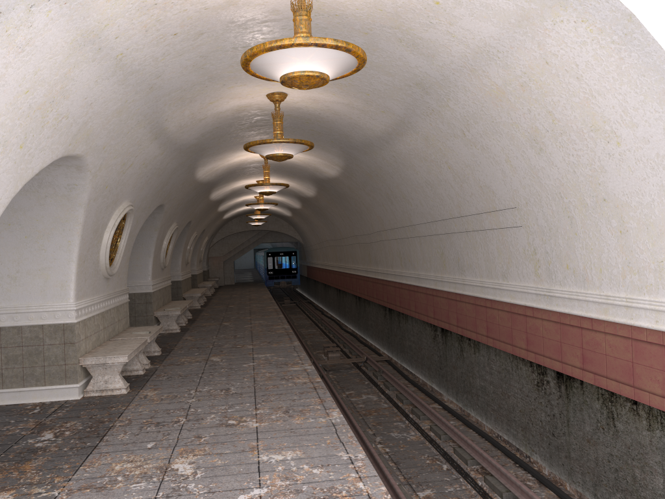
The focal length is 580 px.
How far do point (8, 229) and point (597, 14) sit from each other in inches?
265

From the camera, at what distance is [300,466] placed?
4.70m

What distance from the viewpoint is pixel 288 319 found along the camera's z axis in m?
22.1

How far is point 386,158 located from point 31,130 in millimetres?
6254

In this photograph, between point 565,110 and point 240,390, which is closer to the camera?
point 565,110

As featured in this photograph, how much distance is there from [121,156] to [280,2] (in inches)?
126

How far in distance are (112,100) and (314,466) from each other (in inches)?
155

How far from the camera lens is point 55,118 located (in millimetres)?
4939

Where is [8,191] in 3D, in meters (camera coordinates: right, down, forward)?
(-2.72, -0.48, 4.83)

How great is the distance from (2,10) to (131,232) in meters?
7.17

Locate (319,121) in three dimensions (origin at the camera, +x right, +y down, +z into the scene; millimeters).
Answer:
(-212, -2141, 9661)

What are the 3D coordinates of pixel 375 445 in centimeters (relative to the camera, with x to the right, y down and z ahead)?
(61, 280, 823)

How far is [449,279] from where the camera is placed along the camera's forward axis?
385 inches

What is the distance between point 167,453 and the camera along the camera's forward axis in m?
5.14

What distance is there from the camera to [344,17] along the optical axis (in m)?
5.53

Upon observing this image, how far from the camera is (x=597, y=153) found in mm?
5036

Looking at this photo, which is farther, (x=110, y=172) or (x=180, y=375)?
(x=180, y=375)

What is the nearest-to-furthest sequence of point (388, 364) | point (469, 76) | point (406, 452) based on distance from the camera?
1. point (469, 76)
2. point (406, 452)
3. point (388, 364)

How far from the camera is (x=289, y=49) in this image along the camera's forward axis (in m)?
4.22

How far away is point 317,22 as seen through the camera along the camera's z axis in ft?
18.6

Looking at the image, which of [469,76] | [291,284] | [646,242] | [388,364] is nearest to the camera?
[646,242]

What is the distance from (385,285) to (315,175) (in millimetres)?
3377

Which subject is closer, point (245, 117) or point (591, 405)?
point (591, 405)
